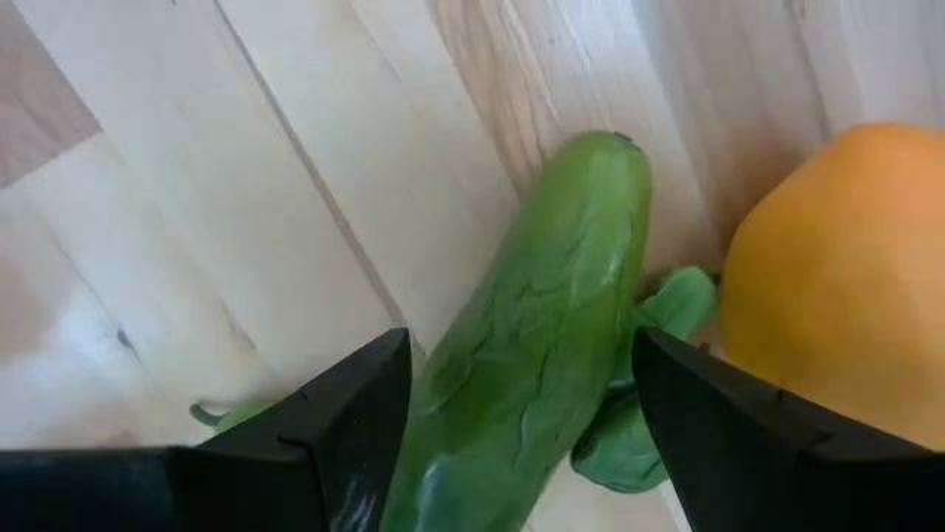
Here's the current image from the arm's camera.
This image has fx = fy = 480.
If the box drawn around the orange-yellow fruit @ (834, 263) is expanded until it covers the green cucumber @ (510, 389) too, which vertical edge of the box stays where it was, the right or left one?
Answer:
right
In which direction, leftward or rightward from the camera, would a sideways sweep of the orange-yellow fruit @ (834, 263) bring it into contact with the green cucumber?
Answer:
leftward
